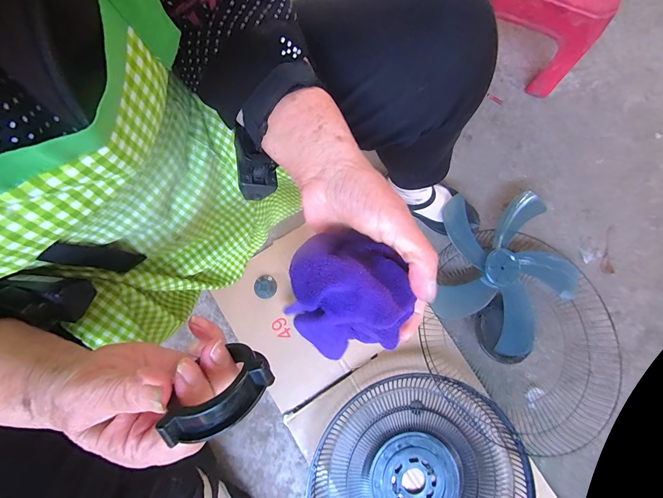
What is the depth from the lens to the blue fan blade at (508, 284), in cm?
64.4
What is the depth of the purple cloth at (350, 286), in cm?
22.1
